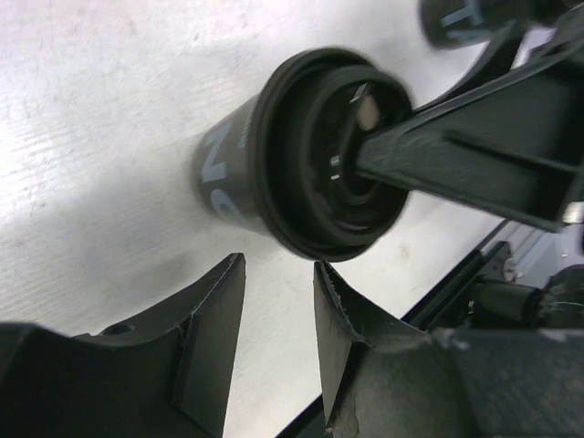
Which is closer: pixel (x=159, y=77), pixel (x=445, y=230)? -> pixel (x=159, y=77)
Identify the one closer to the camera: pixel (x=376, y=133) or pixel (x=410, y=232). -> pixel (x=376, y=133)
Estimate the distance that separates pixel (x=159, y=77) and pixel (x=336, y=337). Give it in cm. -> 18.2 cm
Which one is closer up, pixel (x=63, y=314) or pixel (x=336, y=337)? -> pixel (x=336, y=337)
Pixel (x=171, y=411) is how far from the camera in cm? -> 6.6 cm
